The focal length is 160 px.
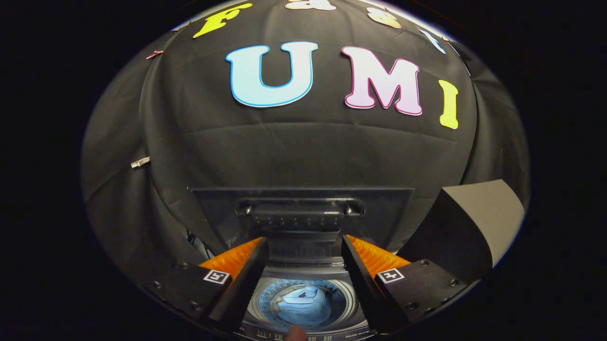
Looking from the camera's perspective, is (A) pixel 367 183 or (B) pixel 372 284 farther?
(A) pixel 367 183

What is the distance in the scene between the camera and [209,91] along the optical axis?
394 mm

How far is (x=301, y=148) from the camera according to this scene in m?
0.542

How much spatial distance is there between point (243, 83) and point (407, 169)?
0.778 metres

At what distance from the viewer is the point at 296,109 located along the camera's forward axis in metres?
0.473

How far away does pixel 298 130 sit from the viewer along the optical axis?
51.1cm

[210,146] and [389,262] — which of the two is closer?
[389,262]

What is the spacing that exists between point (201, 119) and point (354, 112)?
1.853 feet

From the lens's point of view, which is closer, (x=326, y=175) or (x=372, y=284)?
(x=372, y=284)

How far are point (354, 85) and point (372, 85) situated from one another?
0.074m

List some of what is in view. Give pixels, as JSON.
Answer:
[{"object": "top-loading washing machine", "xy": [305, 323]}, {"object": "pale blue clothes", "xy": [303, 300]}]

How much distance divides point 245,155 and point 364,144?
0.443 m

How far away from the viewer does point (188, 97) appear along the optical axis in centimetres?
38.6

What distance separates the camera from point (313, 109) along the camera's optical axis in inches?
18.78

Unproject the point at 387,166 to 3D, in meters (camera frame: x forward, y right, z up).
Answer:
(0.596, 0.342, 0.051)

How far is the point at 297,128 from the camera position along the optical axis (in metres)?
0.505

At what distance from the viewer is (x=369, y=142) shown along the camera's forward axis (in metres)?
0.546

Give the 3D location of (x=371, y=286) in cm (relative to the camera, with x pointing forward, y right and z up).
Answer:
(6.1, 3.7, -7.2)
